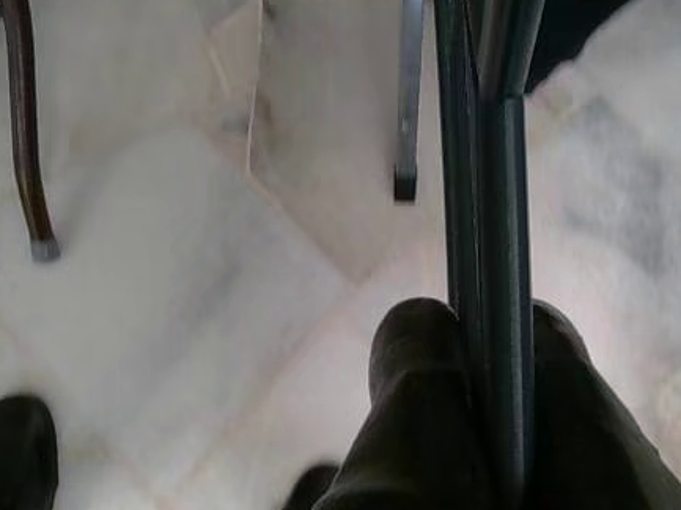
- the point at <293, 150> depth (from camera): 27 in.
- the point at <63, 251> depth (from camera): 26 in.
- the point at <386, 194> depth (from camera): 26 in.
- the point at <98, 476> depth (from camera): 25 in.
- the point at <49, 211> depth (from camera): 27 in.
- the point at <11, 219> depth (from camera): 27 in.
